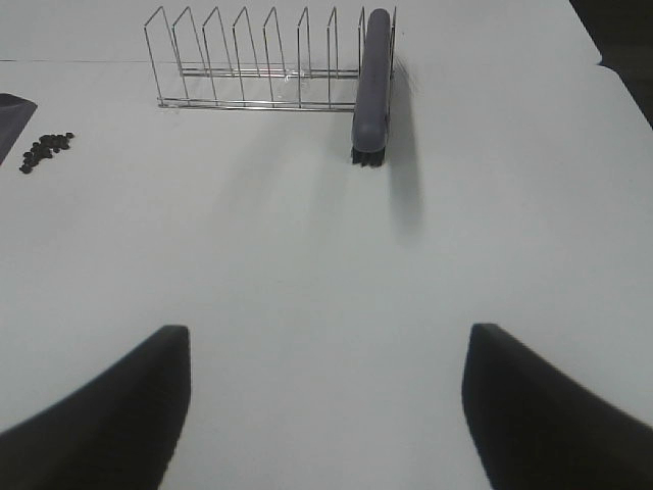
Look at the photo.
What's the range from the camera to the spot at pixel (4, 166) in millimeters? 556 millimetres.
I need the actual distance from the spot at pixel (446, 121) to the spot at pixel (273, 153), not the on-screen one. (Unit: millimeters) 208 millimetres.
Looking at this photo, what's the depth of the spot at pixel (287, 144) in millimeters? 585 millimetres.
